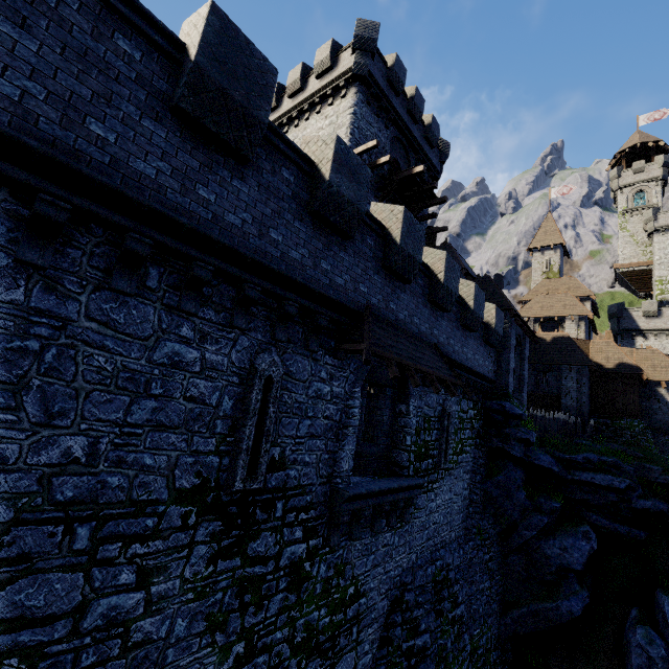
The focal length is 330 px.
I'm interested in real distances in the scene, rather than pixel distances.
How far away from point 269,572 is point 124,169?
301 inches

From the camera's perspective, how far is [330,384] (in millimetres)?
8359

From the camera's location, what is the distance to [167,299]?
17.8 ft

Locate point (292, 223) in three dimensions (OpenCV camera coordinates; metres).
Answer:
(-0.88, -2.31, 6.93)

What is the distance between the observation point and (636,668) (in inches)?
516

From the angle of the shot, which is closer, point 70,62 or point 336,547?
point 70,62

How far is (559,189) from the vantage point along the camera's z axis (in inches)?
1741

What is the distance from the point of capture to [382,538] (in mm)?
9992

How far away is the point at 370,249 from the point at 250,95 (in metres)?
4.54

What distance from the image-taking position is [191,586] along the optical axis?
5645 mm

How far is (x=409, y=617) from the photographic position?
10.6 m

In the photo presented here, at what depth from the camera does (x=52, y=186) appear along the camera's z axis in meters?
4.09

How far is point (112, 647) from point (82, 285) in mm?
5139

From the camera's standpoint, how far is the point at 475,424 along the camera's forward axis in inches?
637

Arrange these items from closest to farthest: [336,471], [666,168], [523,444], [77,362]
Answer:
[77,362]
[336,471]
[523,444]
[666,168]

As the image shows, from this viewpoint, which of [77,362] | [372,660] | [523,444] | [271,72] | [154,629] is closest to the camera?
[77,362]

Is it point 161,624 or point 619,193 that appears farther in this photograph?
point 619,193

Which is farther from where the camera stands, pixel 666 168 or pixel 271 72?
pixel 666 168

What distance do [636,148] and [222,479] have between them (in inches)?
3078

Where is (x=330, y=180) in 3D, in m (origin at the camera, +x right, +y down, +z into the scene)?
(-0.08, -3.26, 7.07)

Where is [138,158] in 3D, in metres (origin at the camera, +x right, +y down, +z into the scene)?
(-2.78, -2.50, 4.75)

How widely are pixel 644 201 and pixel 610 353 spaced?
1524 inches

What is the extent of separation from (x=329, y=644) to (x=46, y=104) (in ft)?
38.2
